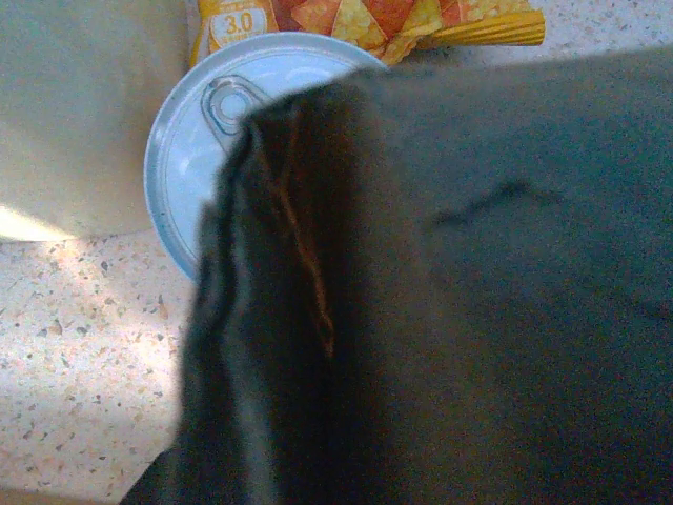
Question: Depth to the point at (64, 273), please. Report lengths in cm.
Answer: Its depth is about 16 cm.

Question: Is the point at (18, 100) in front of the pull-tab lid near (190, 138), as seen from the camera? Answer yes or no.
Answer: Yes

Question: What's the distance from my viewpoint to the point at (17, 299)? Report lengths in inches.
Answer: Roughly 6 in.

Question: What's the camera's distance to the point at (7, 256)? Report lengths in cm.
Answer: Roughly 16 cm.

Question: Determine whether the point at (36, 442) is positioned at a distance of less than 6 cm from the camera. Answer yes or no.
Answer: No

